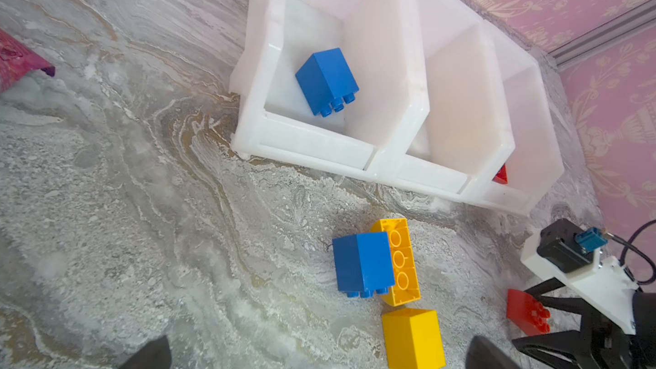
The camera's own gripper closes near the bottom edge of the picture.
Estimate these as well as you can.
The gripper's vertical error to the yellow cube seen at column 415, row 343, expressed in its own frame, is 0.118 metres down.
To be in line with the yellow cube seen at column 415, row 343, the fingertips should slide 0.072 metres right.
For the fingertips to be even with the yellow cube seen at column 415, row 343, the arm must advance 0.090 metres.
